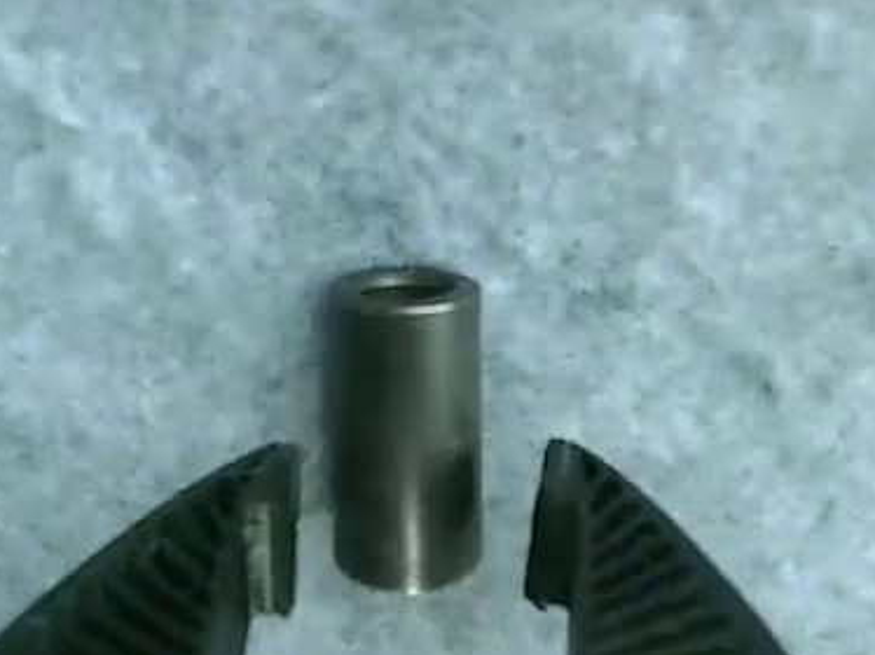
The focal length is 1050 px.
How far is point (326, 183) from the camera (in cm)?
12.3
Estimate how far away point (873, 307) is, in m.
0.127
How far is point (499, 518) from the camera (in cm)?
13.4
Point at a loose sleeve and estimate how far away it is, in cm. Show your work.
Location: (405, 431)
Opposite edges: (400, 267), (400, 590)
Size in pixels = 590 − 267 = 323 px
Actual size ≈ 3.5 cm
Depth = focal length × actual size ÷ size in pixels = 1050 × 3.5 ÷ 323 = 11.4 cm
